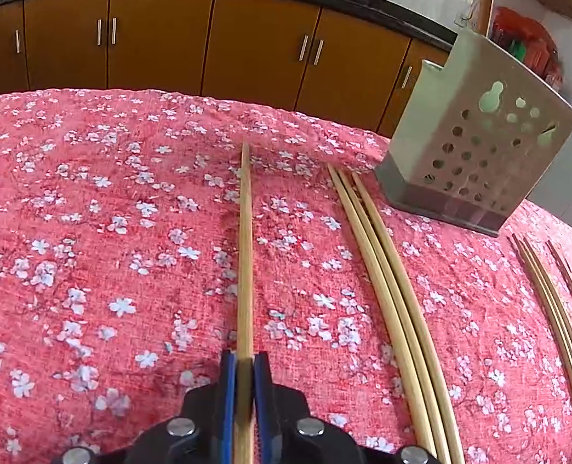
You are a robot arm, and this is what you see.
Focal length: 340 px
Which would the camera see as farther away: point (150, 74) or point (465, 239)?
point (150, 74)
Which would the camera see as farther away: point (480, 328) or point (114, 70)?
point (114, 70)
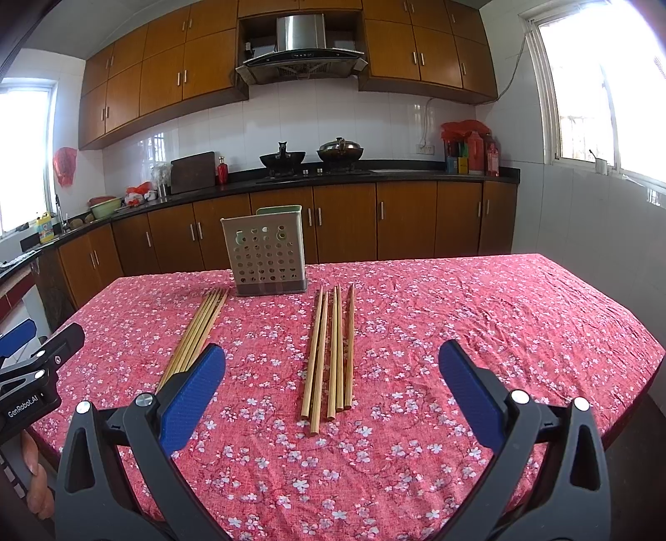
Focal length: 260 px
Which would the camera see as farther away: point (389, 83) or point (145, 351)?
point (389, 83)
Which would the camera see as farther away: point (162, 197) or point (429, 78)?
point (162, 197)
